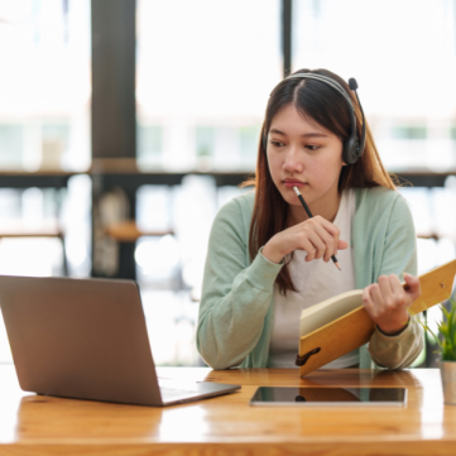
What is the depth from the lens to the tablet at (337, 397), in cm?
289.4
